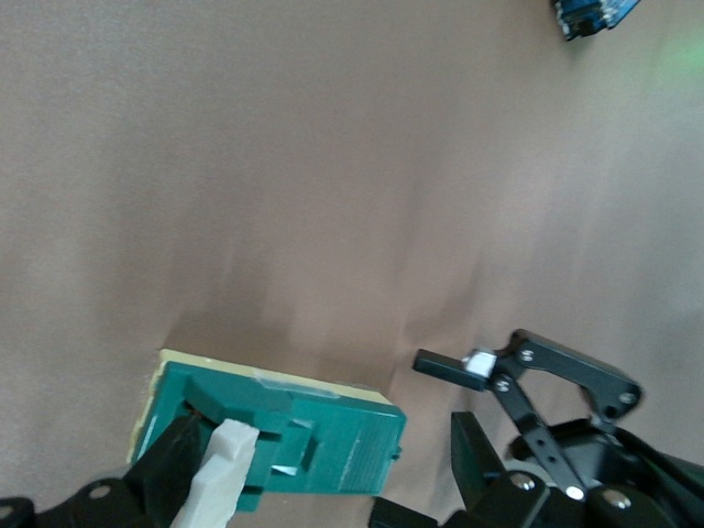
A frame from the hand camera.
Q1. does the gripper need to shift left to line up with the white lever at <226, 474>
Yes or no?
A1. Yes.

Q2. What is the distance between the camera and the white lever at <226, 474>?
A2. 13.1 centimeters.

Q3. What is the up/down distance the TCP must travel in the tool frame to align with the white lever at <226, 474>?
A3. 0.1 centimeters down.

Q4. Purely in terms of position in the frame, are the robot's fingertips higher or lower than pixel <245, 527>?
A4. Higher.

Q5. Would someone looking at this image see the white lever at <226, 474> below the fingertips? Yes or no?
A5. Yes.

